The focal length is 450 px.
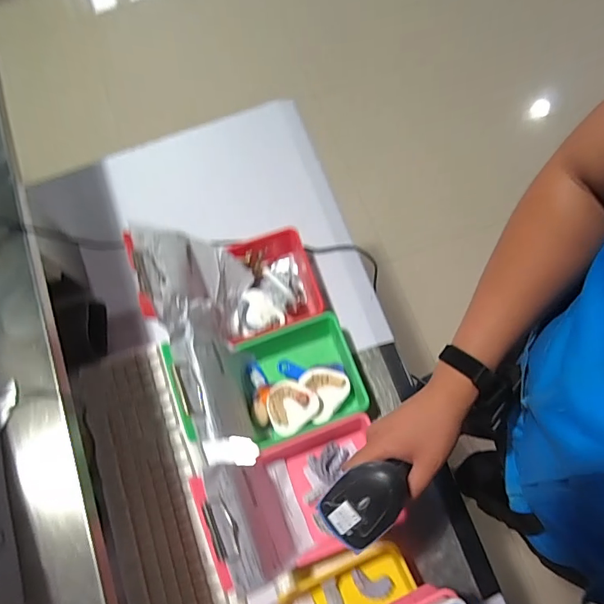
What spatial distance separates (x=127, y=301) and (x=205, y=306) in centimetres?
22.2

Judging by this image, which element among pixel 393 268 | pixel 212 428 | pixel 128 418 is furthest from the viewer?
pixel 393 268

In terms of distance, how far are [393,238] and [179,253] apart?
134.0 centimetres

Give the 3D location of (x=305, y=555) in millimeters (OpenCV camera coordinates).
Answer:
(6, 329, 537)

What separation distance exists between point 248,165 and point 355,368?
19.66 inches

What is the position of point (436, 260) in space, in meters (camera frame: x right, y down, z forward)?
(0.486, -0.137, 1.620)

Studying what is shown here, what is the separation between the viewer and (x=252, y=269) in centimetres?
71.9

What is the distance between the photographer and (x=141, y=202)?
964 millimetres

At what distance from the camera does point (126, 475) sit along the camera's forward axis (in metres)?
0.630

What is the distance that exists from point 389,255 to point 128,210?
0.924 m

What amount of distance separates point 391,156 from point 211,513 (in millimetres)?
1662

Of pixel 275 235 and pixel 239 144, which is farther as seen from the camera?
pixel 239 144

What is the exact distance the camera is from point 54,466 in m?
0.444

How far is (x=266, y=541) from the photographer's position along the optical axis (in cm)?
49.4

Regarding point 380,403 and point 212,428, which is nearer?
point 212,428

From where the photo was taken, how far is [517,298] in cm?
41.3

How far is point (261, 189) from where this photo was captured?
985 mm

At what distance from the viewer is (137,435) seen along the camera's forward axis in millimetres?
652

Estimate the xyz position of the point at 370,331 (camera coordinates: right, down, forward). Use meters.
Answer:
(0.112, 0.051, 0.713)

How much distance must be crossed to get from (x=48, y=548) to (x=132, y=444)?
0.236 meters

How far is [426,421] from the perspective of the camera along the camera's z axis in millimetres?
430

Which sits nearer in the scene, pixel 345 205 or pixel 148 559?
pixel 148 559

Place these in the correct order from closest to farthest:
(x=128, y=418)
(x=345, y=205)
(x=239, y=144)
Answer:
(x=128, y=418), (x=239, y=144), (x=345, y=205)
